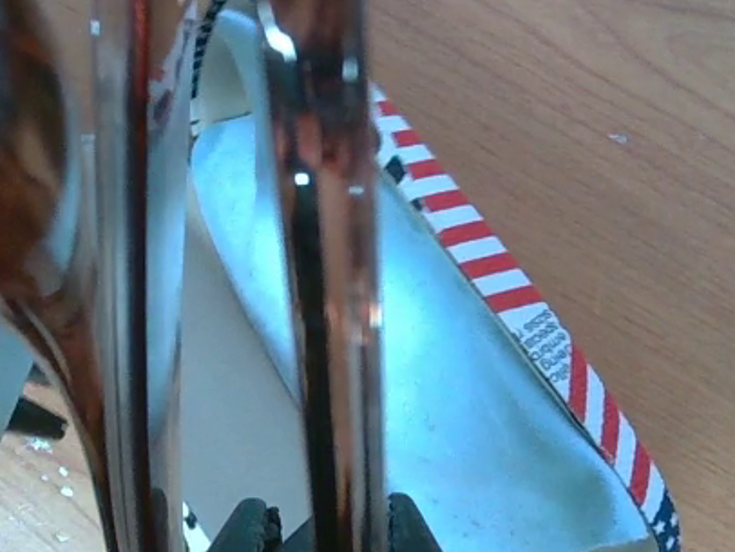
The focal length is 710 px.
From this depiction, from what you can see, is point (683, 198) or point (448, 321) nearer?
point (448, 321)

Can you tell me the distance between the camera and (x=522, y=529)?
0.150 m

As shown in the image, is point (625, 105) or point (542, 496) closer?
point (542, 496)

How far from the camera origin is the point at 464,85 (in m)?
0.200

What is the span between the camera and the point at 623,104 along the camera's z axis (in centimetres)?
19.6

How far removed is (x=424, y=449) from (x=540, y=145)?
89mm

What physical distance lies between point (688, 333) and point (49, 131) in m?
0.162

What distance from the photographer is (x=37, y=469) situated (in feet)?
0.631

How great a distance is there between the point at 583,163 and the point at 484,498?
94mm

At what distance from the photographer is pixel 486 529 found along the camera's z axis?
156 mm

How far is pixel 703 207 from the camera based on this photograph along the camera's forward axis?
7.52 inches

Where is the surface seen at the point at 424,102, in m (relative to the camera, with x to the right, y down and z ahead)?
(0.016, -0.048, 0.200)

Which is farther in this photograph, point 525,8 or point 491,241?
point 525,8

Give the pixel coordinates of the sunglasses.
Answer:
(323, 214)

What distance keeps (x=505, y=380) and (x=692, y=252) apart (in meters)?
0.079

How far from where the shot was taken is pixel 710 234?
19.0 centimetres

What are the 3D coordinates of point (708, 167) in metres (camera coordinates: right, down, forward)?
(0.089, -0.028, 0.192)

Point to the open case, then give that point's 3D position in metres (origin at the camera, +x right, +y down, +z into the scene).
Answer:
(504,268), at (0.027, -0.001, 0.142)

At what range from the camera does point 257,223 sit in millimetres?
187
